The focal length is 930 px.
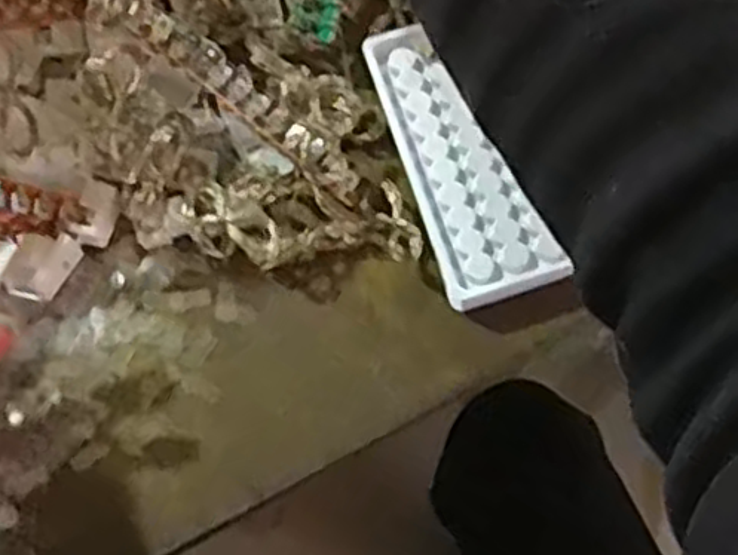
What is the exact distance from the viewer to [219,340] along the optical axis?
0.408 metres

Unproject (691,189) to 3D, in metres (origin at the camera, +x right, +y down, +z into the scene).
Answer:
(0.078, -0.021, 0.220)

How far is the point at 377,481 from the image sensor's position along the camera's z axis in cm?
108.4

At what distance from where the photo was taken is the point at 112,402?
402 mm

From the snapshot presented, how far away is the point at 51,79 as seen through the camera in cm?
42.7

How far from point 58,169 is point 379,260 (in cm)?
14.2

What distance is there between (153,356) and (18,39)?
13.9 cm

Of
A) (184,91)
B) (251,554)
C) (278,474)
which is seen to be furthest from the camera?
(251,554)

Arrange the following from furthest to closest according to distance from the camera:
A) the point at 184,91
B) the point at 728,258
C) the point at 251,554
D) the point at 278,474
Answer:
the point at 251,554
the point at 184,91
the point at 278,474
the point at 728,258

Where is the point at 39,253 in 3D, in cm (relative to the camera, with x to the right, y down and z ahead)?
(-13.8, -1.0, 40.4)

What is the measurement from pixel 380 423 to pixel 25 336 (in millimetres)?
159

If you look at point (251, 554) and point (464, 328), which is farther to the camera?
point (251, 554)

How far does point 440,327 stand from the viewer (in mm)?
402

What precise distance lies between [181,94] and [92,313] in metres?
0.106

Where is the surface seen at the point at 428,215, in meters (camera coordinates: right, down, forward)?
(0.026, -0.026, 0.402)

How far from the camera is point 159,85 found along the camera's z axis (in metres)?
0.430

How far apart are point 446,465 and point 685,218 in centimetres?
47.1

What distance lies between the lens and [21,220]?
1.322ft

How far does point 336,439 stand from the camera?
391 millimetres

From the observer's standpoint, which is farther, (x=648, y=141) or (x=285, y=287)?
(x=285, y=287)

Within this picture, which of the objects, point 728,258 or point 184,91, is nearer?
point 728,258

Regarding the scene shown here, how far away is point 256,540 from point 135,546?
2.358ft

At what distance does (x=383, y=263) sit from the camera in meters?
0.414
